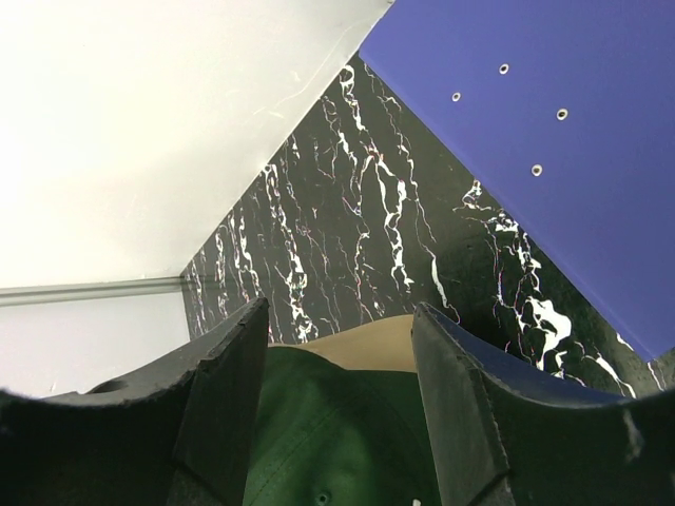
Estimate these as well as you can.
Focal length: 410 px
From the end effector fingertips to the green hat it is 12 centimeters.
